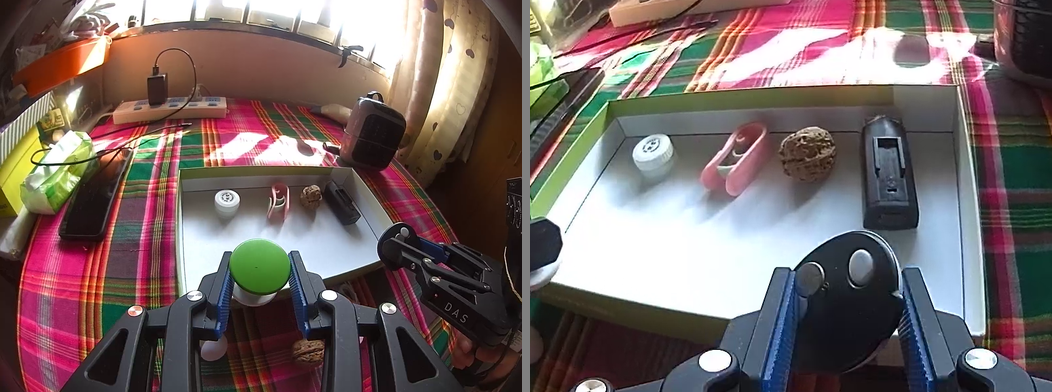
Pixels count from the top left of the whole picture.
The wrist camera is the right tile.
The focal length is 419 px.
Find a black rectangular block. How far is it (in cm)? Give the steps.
Pixel: (889, 177)
Edge pixels: (862, 173), (911, 172)
Span in the image = sqrt((911 - 862)^2 + (173 - 172)^2) = 49 px
True span: about 2.4 cm
Distance from the camera = focal length * true span / span in the image = 419 * 2.4 / 49 = 20.5 cm
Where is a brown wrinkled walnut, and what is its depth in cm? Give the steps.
Pixel: (807, 152)
Edge pixels: (781, 164), (836, 146)
Span in the image = sqrt((836 - 781)^2 + (164 - 146)^2) = 58 px
True span: about 3.1 cm
Distance from the camera = focal length * true span / span in the image = 419 * 3.1 / 58 = 22.4 cm
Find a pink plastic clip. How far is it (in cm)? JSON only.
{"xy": [738, 158], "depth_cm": 24.0}
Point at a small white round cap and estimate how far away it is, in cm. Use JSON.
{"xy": [652, 152], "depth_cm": 24.2}
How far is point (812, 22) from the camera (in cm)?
38.6
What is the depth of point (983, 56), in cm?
31.0
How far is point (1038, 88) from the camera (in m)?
0.270
